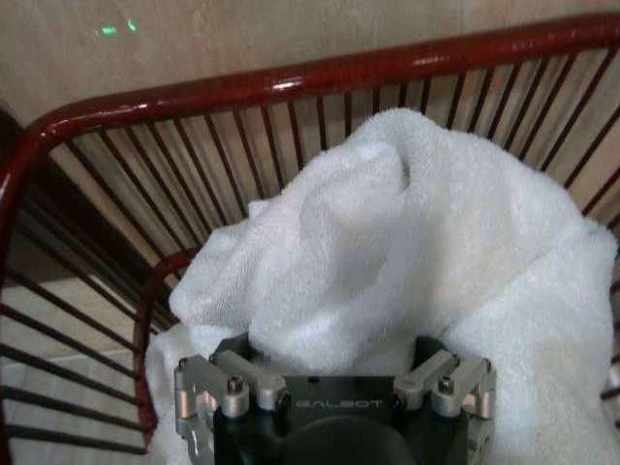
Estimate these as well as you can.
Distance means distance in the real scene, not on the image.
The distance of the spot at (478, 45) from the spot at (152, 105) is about 19 centimeters.
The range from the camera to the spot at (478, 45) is 17 centimeters.
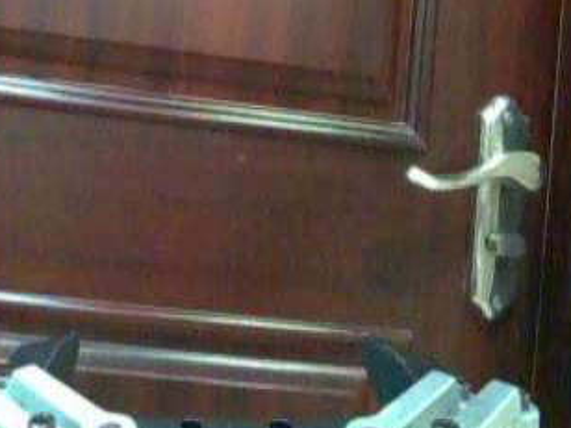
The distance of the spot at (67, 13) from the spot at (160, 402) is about 26 centimeters.
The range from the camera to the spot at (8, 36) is 46 centimeters.
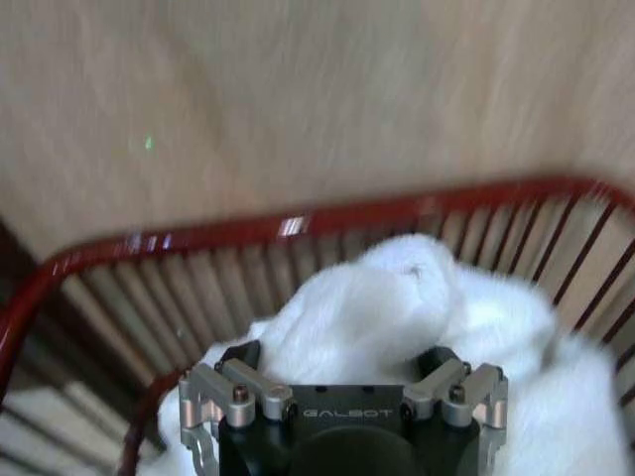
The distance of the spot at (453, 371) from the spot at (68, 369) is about 27 centimeters.
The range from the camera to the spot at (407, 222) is 22 centimeters.
